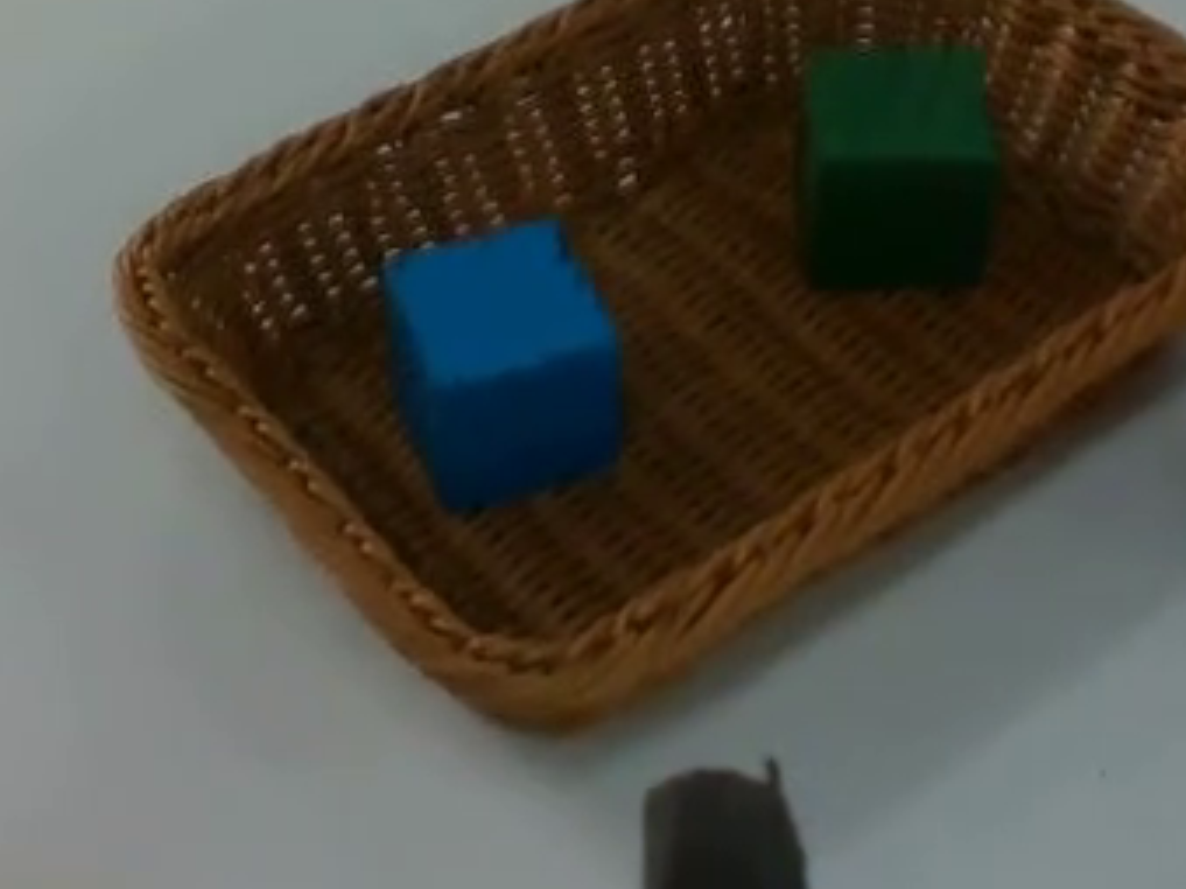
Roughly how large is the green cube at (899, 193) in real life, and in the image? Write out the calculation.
True span ≈ 6.8 cm
Edges: (899, 50), (899, 288)
Span in the image = 288 - 50 = 238 px
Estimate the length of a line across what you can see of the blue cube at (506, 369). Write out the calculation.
True span ≈ 6.9 cm
Edges: (475, 240), (537, 491)
Span in the image = √((537 - 475)² + (491 - 240)²) = 259 px
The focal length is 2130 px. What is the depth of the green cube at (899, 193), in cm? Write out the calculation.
Distance = focal length × true span / span in the image = 2130 × 6.8 / 238 = 60.9 cm
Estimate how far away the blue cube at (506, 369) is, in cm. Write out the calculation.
Distance = focal length × true span / span in the image = 2130 × 6.9 / 259 = 56.7 cm
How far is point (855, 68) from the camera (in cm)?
60.7
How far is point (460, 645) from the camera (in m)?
0.474
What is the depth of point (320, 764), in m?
0.528
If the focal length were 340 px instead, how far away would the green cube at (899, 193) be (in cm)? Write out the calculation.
Distance = focal length × true span / span in the image = 340 × 6.8 / 238 = 9.7 cm
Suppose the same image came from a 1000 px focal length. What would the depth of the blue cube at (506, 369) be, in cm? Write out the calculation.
Distance = focal length × true span / span in the image = 1000 × 6.9 / 259 = 26.6 cm
